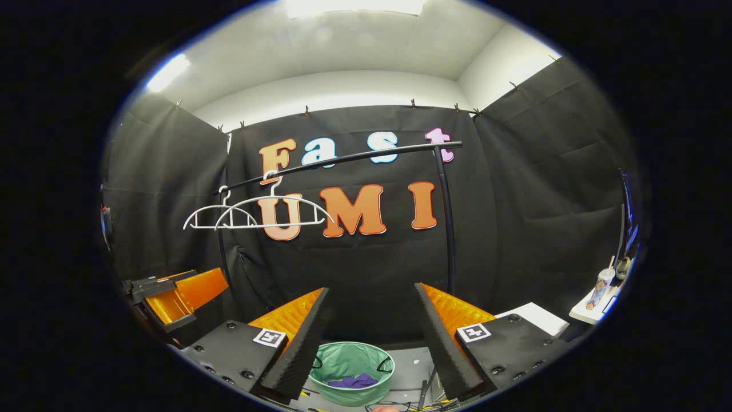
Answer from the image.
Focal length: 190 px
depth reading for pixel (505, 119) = 84.5 centimeters.
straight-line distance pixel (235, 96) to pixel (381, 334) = 300.2 centimeters.
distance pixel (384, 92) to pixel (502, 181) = 142.8 centimeters.
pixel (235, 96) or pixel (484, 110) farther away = Pixel (235, 96).
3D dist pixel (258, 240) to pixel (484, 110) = 200.7 centimeters.
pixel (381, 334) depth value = 101.1 centimeters.
